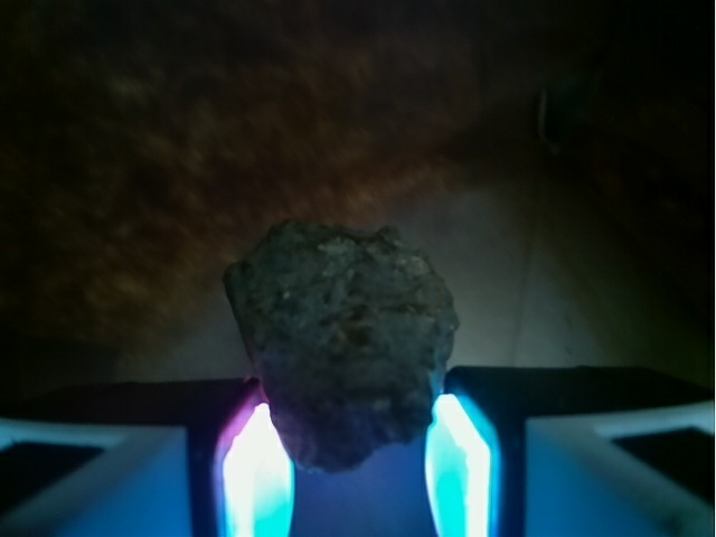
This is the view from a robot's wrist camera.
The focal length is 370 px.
From the viewpoint of this photo, the spot at pixel (131, 69) is 2.5 inches away.
The spot at pixel (511, 321) lies at roughly 3.6 inches from the camera.
The spot at pixel (217, 66) lies at roughly 2.6 inches from the camera.
